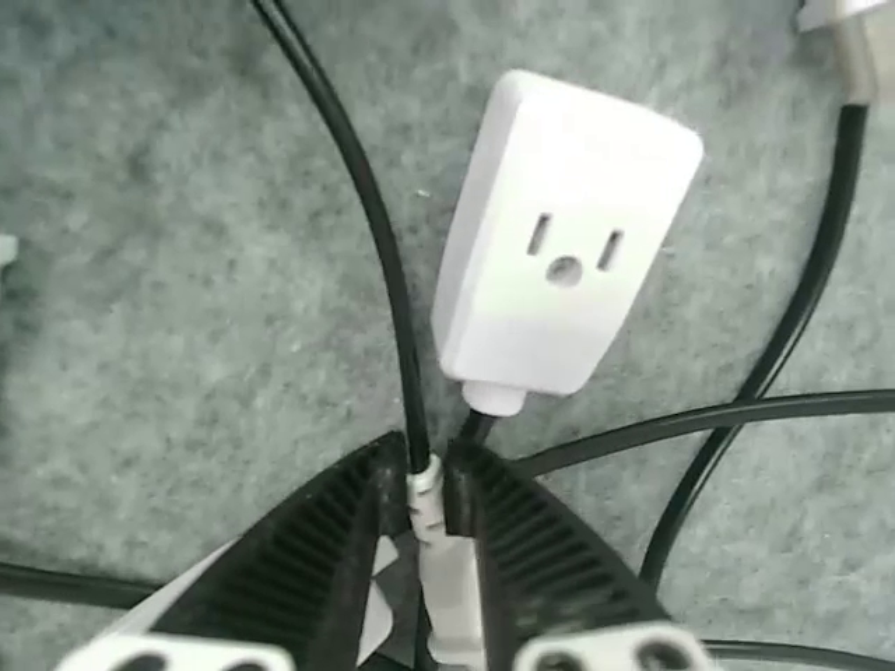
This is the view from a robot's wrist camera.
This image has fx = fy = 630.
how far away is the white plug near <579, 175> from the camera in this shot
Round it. ~10 cm
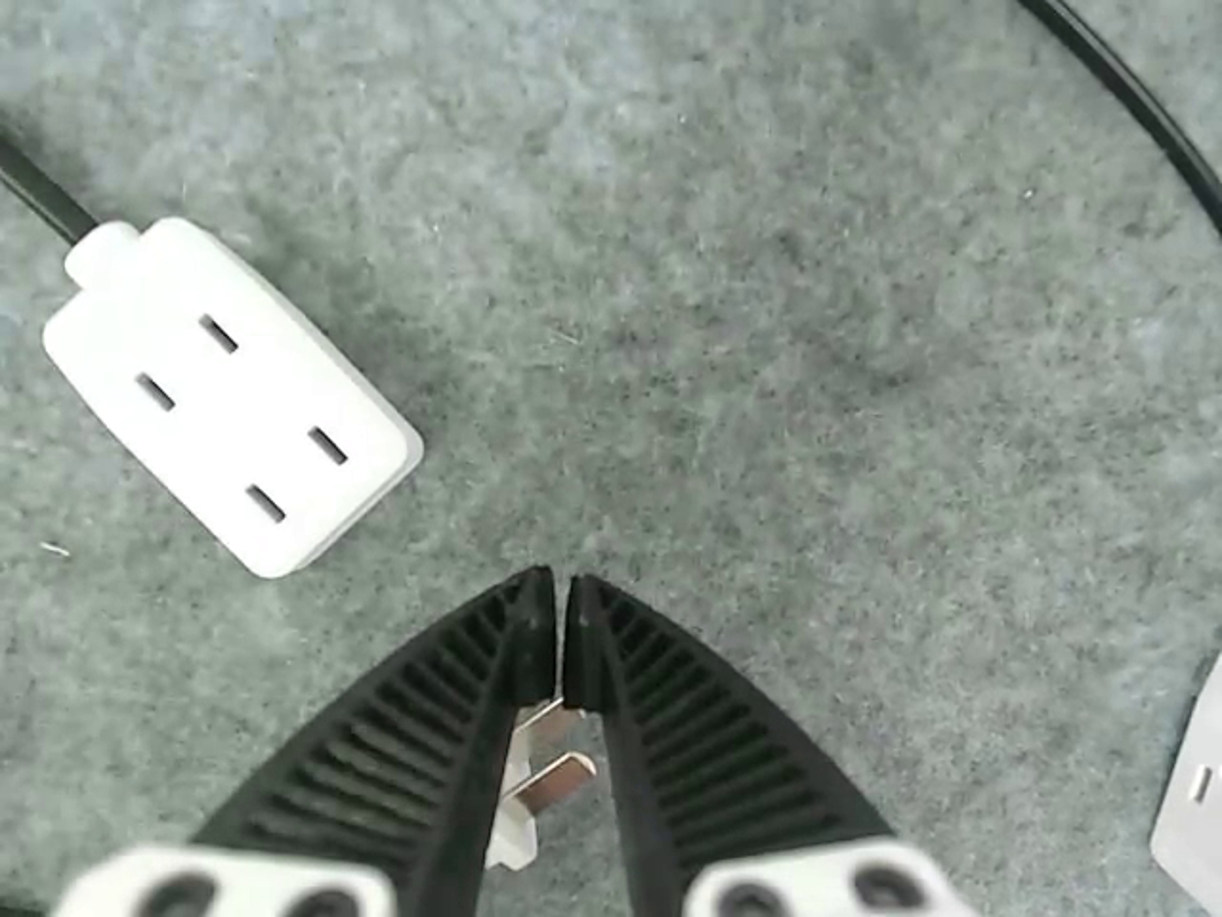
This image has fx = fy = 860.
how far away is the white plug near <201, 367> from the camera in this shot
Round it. ~13 cm
